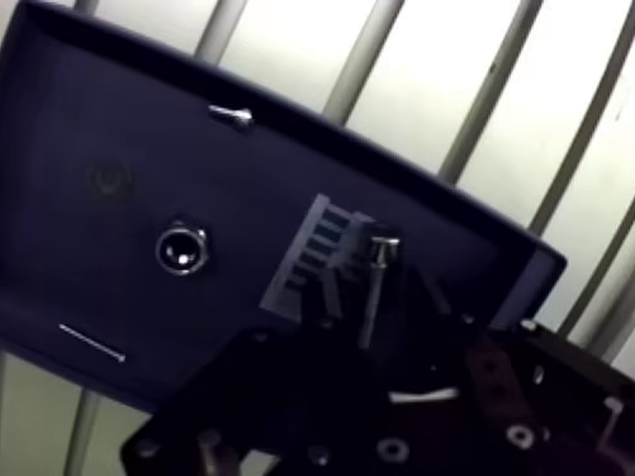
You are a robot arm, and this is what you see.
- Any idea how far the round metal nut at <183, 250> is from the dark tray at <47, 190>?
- About 2.3 in.
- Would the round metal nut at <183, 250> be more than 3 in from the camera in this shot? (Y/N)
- Y
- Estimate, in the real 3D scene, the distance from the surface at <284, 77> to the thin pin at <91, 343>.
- It comes to 5.1 in.
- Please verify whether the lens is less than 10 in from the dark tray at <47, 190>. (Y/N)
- Y
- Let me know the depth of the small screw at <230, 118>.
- Roughly 6.3 in.
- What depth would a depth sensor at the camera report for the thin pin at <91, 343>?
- The thin pin at <91, 343> sits about 7.2 in away.
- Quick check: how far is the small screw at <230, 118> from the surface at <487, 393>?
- I'd say 4.6 in.
